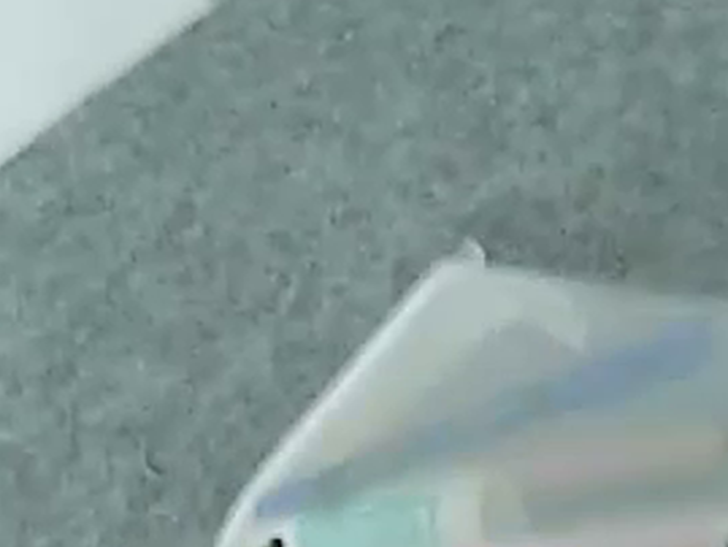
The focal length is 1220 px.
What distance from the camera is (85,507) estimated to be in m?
0.365

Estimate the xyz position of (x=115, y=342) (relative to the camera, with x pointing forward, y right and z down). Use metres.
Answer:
(0.394, -0.080, 0.022)

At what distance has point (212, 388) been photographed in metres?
0.370

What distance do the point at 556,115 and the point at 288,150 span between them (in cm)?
9.1

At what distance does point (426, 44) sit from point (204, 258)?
0.102m

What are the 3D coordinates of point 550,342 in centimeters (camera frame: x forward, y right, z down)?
(32.1, 5.0, 1.8)

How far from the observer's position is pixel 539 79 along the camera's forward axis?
385 mm

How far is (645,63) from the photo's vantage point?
1.225ft

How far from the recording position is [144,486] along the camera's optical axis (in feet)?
1.185

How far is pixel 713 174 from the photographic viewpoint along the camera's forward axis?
0.345m

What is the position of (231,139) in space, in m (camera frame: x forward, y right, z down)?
(0.423, -0.045, -0.045)

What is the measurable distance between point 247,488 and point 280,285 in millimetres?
70

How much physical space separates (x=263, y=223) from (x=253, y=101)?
5.4cm

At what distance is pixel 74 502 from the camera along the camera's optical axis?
36.7 centimetres

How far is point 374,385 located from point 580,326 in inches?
2.33

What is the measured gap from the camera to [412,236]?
371 millimetres

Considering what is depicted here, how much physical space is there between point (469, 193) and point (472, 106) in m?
0.034

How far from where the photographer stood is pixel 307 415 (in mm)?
347
